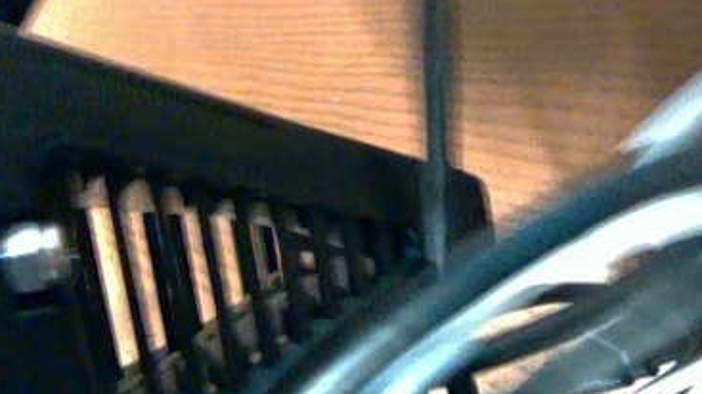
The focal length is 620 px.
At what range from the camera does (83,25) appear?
15.33 inches

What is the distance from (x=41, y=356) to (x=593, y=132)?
137 mm

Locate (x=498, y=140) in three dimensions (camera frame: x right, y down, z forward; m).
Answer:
(0.043, -0.016, 0.178)

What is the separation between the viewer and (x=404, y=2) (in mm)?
205

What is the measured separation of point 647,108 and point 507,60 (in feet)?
0.143

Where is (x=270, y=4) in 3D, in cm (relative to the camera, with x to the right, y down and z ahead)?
(-3.2, -7.7, 25.7)

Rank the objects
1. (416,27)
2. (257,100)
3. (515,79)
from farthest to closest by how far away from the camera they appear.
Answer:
(257,100) > (416,27) > (515,79)

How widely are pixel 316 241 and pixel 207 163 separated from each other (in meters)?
0.020

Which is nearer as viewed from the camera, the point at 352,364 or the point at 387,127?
the point at 352,364

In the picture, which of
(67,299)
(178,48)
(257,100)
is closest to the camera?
(67,299)

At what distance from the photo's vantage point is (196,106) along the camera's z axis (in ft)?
0.241

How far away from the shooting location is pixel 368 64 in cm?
21.7

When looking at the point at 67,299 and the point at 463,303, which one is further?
the point at 463,303

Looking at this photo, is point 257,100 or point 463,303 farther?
point 257,100

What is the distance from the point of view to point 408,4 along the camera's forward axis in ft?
0.669

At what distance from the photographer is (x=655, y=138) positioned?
145 mm

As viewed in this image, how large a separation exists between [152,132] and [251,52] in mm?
204

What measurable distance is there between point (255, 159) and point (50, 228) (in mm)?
25

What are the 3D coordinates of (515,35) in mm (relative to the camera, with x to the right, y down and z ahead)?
(47, -45, 174)

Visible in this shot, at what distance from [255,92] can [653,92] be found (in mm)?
164

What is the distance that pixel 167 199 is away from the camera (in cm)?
7.4

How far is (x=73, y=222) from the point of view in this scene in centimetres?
6.5

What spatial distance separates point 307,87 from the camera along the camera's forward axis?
0.240 metres
